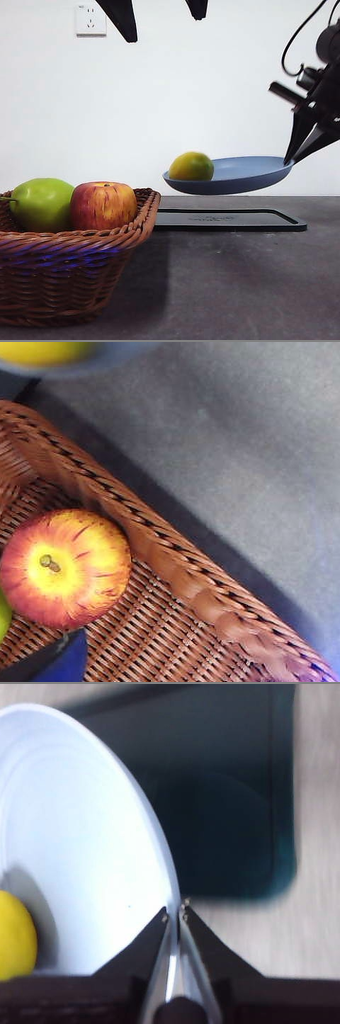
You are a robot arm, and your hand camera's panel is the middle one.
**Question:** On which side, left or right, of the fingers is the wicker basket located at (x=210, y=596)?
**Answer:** left

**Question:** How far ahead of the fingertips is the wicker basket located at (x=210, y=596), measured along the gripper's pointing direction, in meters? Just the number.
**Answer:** 0.155

